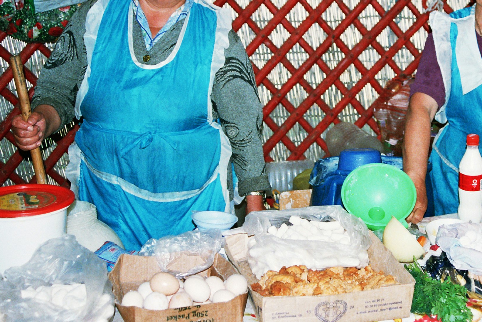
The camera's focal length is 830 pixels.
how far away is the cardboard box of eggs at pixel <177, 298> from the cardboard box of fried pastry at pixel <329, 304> 0.32 metres
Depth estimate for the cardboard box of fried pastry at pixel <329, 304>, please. 1.78 metres
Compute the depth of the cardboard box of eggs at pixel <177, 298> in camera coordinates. 1.76 metres
